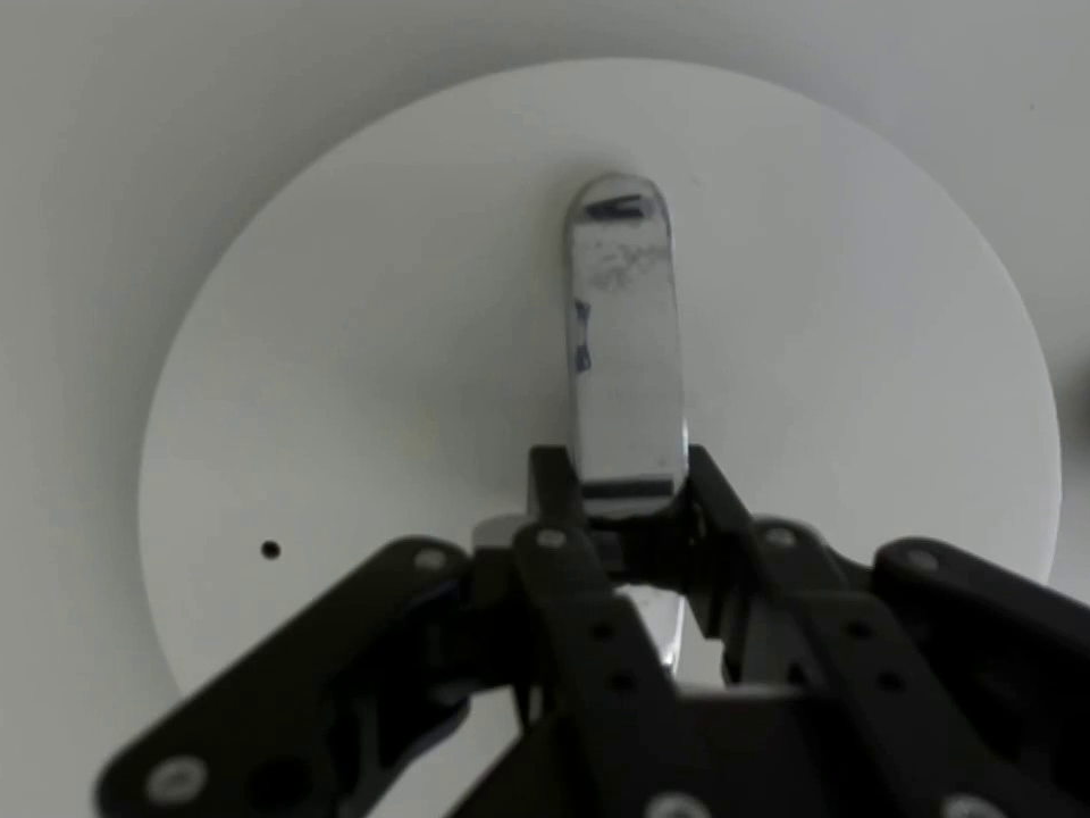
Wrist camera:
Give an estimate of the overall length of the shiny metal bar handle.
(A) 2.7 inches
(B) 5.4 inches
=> (A)
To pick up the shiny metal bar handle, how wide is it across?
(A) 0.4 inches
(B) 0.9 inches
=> (B)
